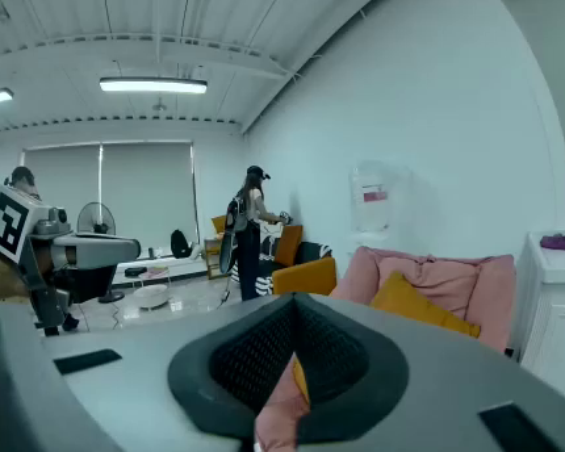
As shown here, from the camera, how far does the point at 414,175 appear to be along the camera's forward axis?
1.149 m

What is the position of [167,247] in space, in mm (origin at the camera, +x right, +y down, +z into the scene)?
(-2115, 443, 3438)

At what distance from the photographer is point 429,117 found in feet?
3.177

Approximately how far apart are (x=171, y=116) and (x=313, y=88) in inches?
106.74

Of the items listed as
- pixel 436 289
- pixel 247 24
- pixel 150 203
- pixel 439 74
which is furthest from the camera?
pixel 150 203

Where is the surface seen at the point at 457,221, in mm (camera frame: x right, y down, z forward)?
(1041, 7, 946)

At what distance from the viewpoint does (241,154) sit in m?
3.773

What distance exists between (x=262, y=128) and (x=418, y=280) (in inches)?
126.88

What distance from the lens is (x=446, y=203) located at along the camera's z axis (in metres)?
0.994

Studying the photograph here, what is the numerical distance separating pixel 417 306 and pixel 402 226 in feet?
2.845

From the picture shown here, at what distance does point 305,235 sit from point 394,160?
53.76 inches

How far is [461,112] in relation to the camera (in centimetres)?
78.3

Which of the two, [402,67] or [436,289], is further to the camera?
[402,67]

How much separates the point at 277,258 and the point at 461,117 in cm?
232.7

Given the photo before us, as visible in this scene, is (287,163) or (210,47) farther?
(287,163)

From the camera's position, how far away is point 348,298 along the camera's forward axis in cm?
76.3

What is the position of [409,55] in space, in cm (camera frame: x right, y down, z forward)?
(90.2, -118.0, 93.4)

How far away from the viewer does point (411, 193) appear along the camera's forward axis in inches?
46.74

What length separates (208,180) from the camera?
357.3cm

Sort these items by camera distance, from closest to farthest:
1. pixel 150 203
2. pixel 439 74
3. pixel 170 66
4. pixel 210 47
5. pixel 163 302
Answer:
pixel 439 74
pixel 210 47
pixel 170 66
pixel 163 302
pixel 150 203

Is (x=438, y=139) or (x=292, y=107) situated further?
(x=292, y=107)

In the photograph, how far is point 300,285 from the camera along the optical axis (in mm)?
1871

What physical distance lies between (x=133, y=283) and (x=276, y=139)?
3.439m
